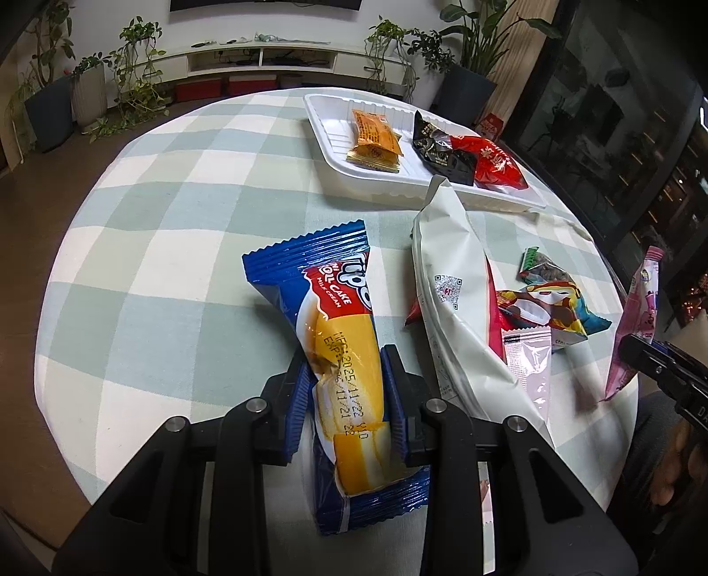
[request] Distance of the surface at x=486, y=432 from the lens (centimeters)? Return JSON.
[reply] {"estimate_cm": 6.7}
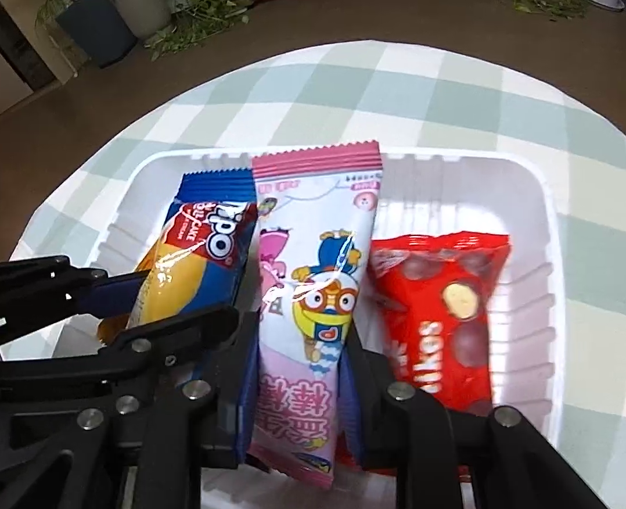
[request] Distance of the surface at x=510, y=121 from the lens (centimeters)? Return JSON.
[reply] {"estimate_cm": 20.4}
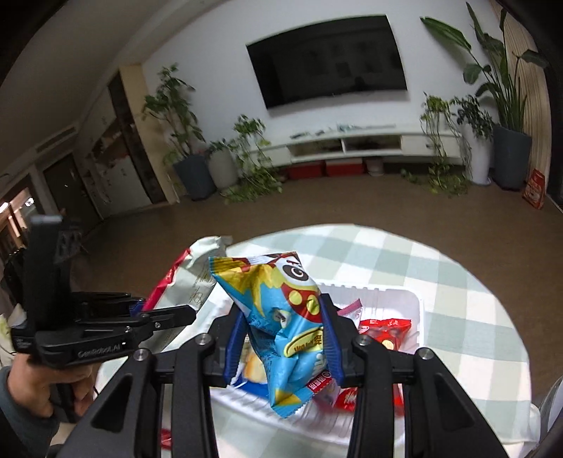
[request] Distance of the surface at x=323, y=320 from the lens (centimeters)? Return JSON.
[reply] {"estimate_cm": 10.0}
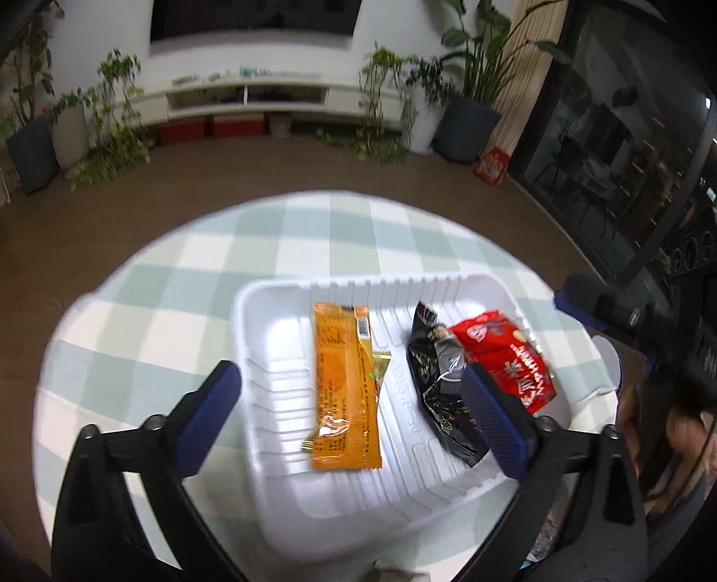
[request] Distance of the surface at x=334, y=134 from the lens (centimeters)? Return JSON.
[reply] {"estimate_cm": 170.7}
